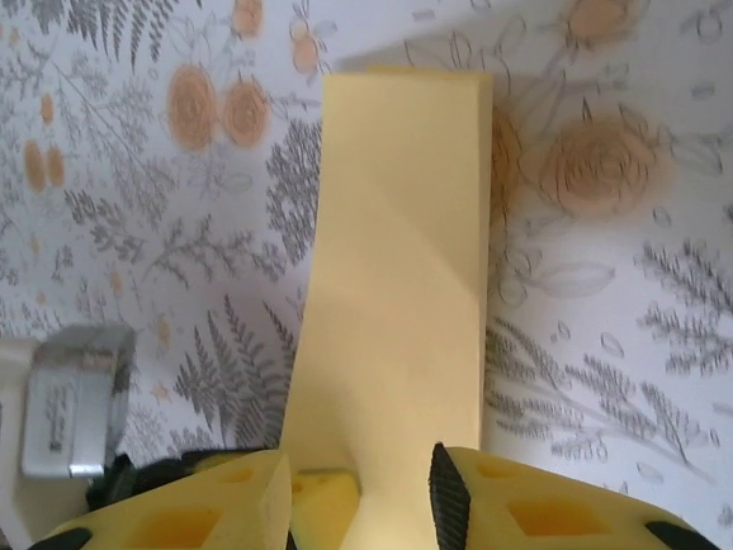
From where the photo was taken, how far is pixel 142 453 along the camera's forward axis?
34.1 centimetres

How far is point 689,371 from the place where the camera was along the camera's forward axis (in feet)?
0.416

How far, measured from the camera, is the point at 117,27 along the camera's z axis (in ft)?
0.877

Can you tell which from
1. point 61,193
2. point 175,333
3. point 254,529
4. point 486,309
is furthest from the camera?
point 61,193

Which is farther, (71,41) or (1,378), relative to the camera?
(71,41)

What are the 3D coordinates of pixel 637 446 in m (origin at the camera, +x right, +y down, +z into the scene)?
(0.076, 0.048, 0.137)

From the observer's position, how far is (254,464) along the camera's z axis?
81mm

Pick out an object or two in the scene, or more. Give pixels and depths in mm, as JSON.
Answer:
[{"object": "small silver block", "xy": [74, 415], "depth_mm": 147}]

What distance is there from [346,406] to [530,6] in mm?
147

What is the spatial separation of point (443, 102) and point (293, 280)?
0.333 ft

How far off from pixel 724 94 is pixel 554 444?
0.341 ft

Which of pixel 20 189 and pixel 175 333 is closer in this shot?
pixel 175 333

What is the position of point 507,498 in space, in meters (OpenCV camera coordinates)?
(0.020, 0.032, 0.069)

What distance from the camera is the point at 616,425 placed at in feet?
0.459

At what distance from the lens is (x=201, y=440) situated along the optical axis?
0.287m

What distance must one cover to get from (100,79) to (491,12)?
0.803ft

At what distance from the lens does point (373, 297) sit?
0.175 m

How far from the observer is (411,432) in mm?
177
